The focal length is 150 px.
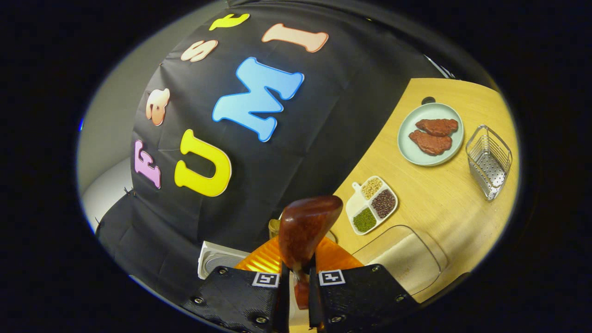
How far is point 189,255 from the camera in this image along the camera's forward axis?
703mm

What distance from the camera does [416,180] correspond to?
284mm

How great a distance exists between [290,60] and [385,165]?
22.99 inches

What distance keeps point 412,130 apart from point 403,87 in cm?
36.9

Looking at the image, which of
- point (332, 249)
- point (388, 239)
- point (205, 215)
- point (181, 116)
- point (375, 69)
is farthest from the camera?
point (205, 215)

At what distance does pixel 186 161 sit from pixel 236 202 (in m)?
0.359

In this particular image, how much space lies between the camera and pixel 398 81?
0.446m

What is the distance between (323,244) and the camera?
10.9 cm

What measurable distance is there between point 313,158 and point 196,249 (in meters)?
1.037

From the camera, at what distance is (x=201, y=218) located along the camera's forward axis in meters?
0.694

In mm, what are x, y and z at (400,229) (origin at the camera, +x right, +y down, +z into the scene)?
(235, 155, 257)

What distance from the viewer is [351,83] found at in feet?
1.601

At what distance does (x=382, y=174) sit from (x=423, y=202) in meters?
0.187

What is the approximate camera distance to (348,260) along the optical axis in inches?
3.31

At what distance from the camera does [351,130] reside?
579 mm

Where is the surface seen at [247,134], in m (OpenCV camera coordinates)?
(-0.212, -0.168, 0.588)

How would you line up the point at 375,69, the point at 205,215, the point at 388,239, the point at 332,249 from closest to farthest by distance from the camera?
the point at 332,249, the point at 388,239, the point at 375,69, the point at 205,215

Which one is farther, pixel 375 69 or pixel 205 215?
pixel 205 215

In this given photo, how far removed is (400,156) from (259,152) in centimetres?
53.2

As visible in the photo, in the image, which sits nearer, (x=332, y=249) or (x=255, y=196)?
(x=332, y=249)

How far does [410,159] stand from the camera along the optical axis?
30.6 centimetres

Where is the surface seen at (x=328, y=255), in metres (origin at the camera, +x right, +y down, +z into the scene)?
(0.023, 0.072, 0.093)

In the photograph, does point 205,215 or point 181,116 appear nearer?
point 181,116
